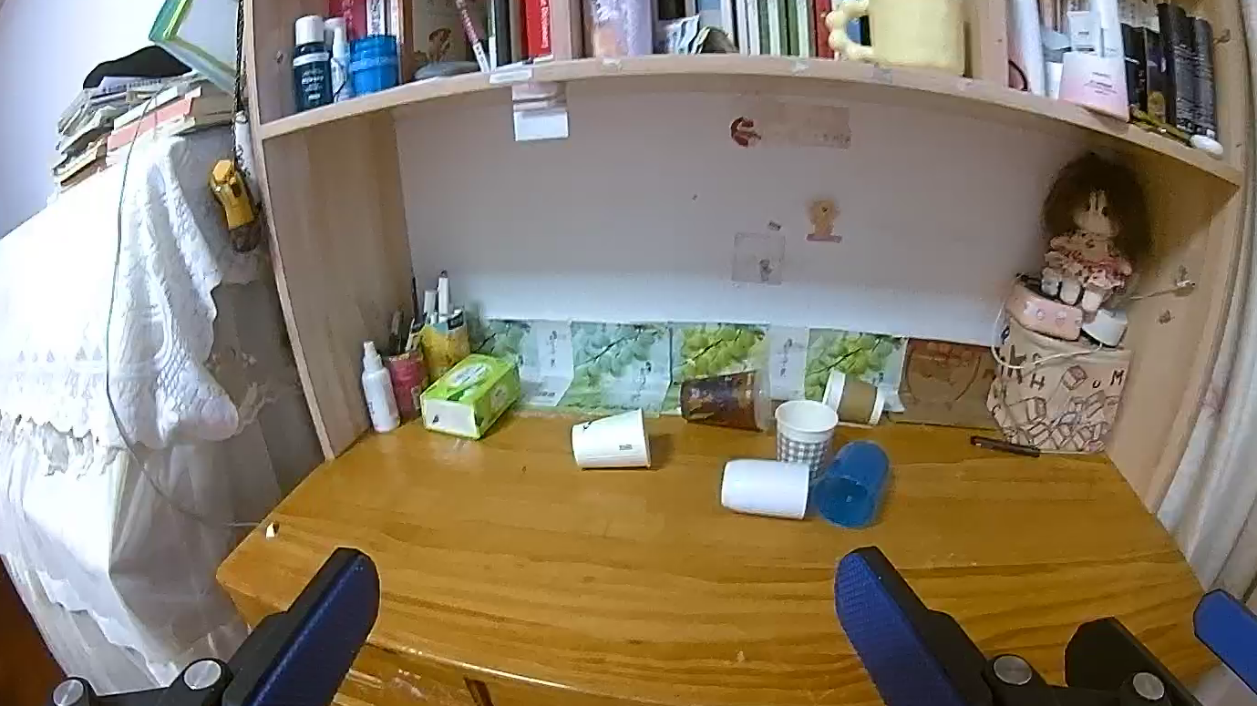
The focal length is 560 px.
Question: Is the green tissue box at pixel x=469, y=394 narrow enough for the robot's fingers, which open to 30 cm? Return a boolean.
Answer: True

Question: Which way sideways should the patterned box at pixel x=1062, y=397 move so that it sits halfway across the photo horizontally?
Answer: Left

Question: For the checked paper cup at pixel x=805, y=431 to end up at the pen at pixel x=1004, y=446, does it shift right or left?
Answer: Right

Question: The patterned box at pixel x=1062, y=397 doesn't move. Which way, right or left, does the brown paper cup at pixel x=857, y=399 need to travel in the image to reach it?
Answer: Right

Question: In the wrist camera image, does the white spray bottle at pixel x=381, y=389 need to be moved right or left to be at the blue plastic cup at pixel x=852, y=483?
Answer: Right

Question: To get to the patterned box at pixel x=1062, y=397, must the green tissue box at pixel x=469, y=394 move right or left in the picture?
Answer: Right

